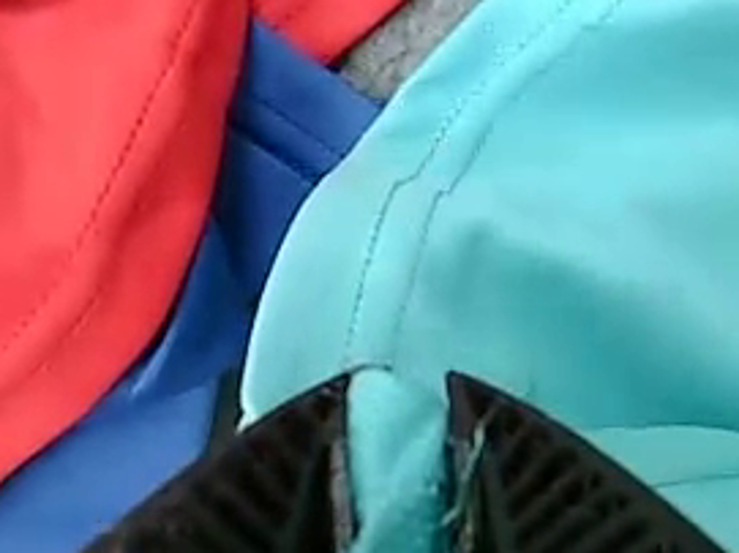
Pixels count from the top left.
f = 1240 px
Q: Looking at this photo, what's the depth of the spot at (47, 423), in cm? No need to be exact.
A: 21
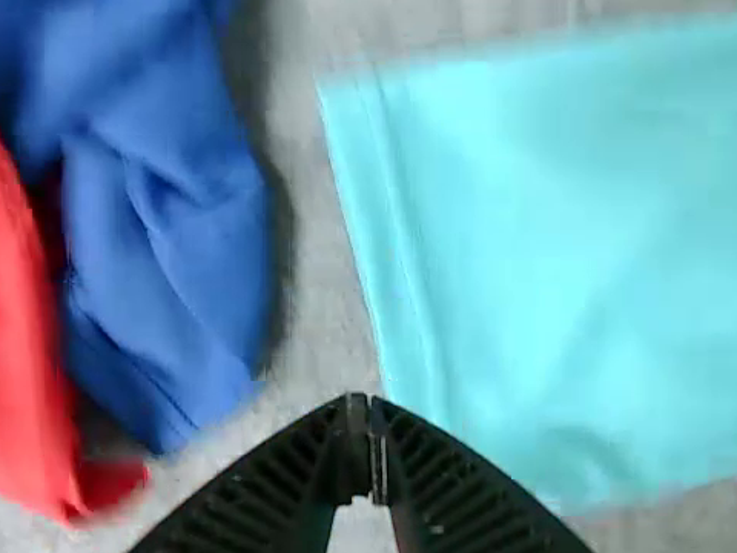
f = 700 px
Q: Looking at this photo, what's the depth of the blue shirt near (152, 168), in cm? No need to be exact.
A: 18
